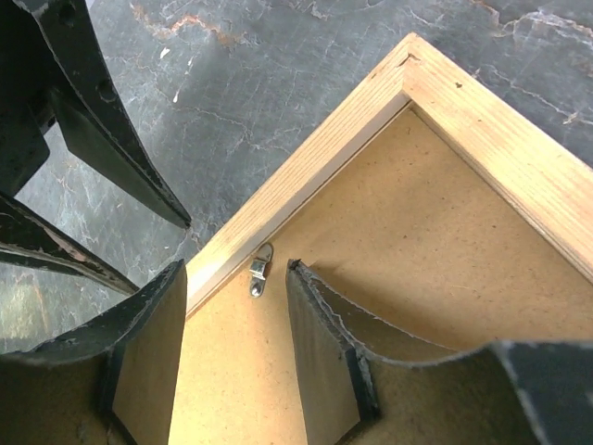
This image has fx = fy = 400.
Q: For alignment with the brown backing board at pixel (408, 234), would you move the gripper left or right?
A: Right
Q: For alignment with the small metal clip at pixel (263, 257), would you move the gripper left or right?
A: Right
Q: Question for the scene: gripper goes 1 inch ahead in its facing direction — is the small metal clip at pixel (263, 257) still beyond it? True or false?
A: False
